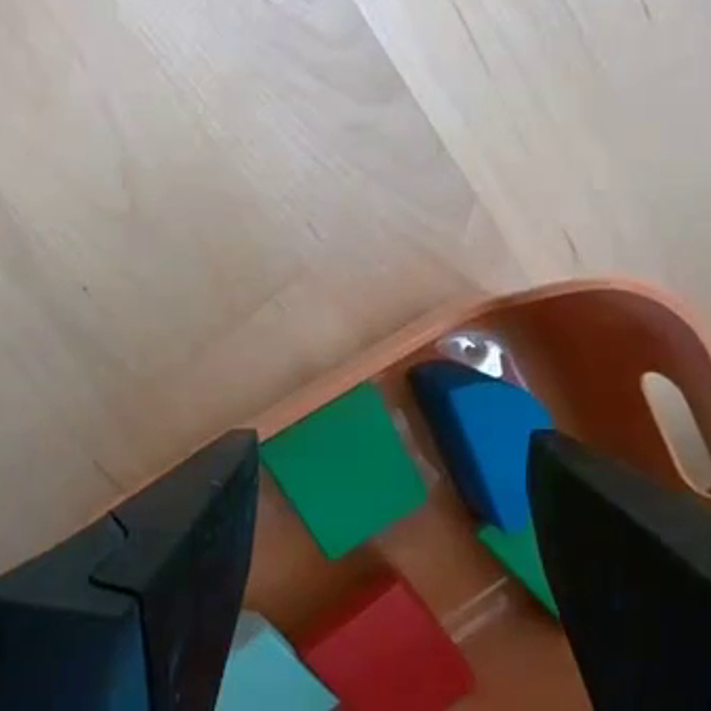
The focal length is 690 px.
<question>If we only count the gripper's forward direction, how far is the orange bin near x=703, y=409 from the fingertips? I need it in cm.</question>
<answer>Around 3.0 cm to go.</answer>
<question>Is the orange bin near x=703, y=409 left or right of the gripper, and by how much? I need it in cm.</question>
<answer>About 6.7 cm to the right.</answer>
